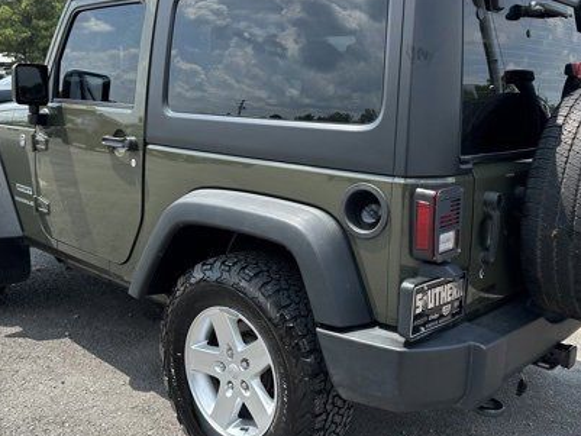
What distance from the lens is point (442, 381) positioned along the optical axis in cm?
221

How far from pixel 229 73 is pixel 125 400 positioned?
1.72 meters

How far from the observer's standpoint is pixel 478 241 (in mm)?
2368

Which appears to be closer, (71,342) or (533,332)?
(533,332)

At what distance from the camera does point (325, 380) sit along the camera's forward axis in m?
2.39

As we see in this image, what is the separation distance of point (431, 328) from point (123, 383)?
195 centimetres

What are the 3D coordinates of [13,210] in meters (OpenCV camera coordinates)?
(-1.71, -0.05, 4.14)

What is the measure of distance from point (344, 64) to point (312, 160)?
35 cm

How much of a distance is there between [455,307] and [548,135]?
72cm

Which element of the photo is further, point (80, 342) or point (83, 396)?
point (80, 342)

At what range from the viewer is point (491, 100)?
96.4 inches

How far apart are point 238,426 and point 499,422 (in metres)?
1.35

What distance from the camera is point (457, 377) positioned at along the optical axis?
223 cm

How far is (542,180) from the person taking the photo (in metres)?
2.36

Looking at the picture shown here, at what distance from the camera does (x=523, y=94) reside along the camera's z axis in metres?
2.63

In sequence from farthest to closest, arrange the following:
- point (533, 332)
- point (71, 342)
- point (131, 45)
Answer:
point (71, 342) → point (131, 45) → point (533, 332)

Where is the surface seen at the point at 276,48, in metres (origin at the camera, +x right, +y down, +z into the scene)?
(-0.06, -0.65, 2.54)

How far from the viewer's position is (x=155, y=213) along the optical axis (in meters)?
3.02

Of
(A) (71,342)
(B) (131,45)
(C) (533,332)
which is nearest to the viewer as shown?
(C) (533,332)

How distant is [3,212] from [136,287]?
159 cm

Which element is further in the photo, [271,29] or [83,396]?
[83,396]

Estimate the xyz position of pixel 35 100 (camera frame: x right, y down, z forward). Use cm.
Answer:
(-138, -64, 361)

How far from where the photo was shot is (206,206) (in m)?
2.60
